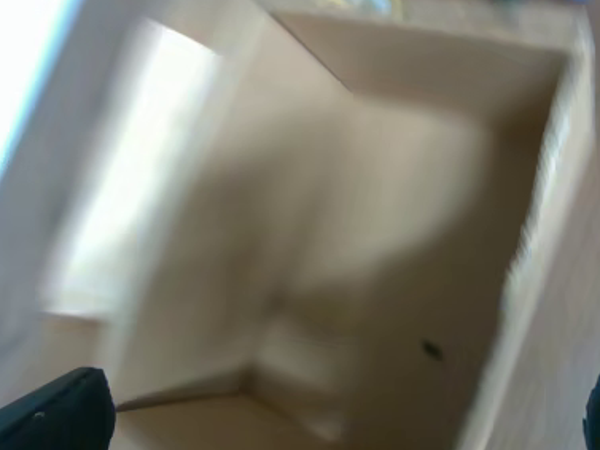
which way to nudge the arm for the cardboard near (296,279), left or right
I'd say left.
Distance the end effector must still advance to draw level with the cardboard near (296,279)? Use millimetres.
Around 175 mm to go.
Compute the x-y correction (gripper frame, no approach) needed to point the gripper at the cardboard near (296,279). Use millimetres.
Shift 26 mm left and 88 mm down.
